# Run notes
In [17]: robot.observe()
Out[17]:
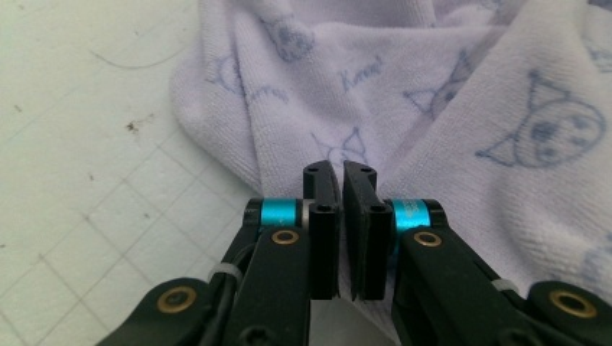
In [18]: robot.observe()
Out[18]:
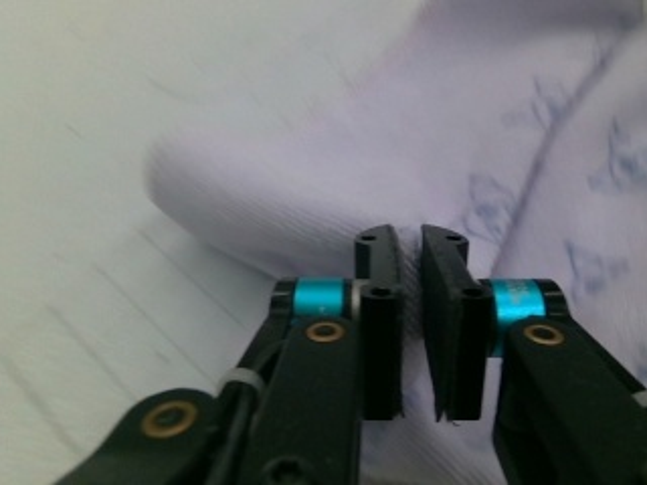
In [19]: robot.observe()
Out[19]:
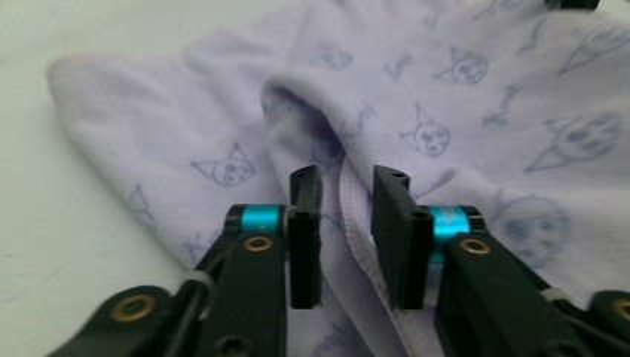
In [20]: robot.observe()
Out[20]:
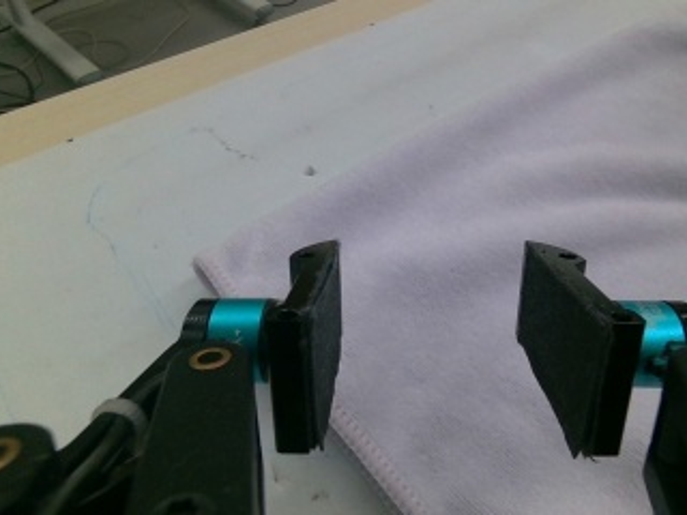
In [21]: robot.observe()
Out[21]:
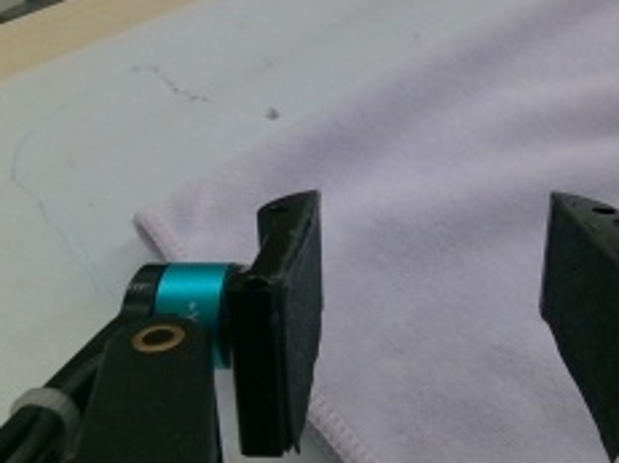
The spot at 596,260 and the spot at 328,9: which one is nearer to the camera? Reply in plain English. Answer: The spot at 596,260 sits closer.
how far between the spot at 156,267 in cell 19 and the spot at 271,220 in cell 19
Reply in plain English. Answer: 3.2 inches
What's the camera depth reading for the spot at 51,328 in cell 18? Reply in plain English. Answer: About 6.3 inches.
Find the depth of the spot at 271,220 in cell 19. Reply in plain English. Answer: 3.3 inches, roughly.
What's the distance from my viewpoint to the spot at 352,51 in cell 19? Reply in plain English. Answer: 8.6 inches from the camera.
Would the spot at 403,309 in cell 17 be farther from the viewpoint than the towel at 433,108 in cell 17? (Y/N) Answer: N.
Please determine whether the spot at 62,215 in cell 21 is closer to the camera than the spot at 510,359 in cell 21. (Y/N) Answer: N.
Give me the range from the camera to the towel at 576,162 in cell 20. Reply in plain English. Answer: Around 9.1 inches.
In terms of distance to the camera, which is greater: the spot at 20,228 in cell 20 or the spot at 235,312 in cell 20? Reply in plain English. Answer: It would be the spot at 20,228 in cell 20.
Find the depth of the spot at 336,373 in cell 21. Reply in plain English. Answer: Around 6.9 inches.
